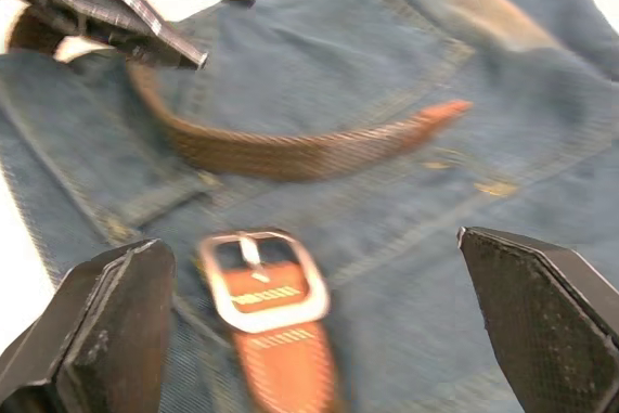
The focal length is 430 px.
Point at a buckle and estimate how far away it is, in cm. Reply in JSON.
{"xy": [314, 308], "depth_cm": 15.7}
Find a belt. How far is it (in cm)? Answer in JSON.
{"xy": [278, 157], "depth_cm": 19.2}
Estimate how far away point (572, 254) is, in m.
0.073
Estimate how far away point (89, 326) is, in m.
0.062
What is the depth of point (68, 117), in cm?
20.2
